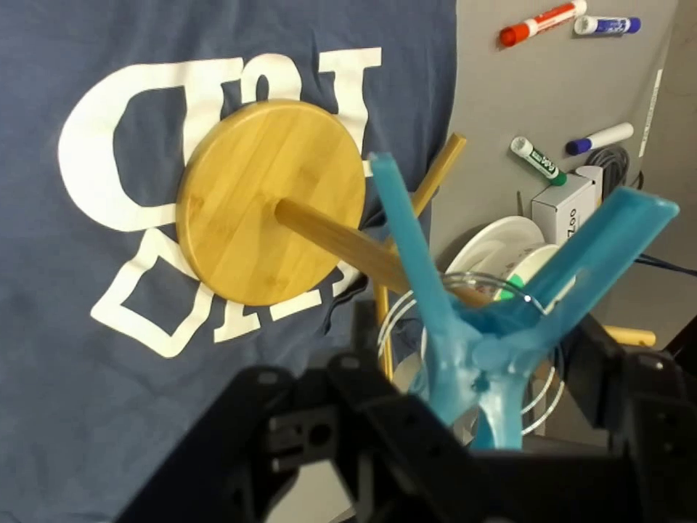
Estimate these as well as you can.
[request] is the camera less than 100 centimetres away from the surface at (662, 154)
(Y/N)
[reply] N
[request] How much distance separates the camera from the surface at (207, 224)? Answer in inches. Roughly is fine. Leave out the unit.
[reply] 15
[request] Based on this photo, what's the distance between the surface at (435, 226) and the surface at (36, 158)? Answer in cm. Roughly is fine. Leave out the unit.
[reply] 37
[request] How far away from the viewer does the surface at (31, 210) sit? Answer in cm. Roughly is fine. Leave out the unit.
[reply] 31
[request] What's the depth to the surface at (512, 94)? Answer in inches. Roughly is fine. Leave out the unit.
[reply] 22
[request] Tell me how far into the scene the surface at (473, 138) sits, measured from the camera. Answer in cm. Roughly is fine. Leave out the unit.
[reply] 55
